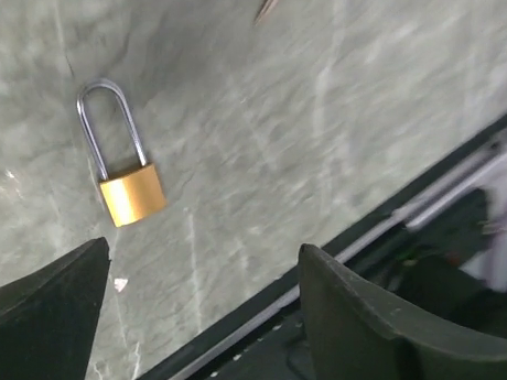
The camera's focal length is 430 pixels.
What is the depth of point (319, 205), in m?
0.300
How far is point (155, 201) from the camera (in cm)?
23.0
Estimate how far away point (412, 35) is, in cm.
27.7
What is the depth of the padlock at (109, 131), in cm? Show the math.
Physical size ≈ 7.3 cm
Endpoints: (91, 82), (142, 218)
Apparent size = √((142 − 91)² + (218 − 82)²) = 145 px
Depth = focal length × physical size ÷ apparent size = 430 × 7.3 ÷ 145 = 21.6 cm
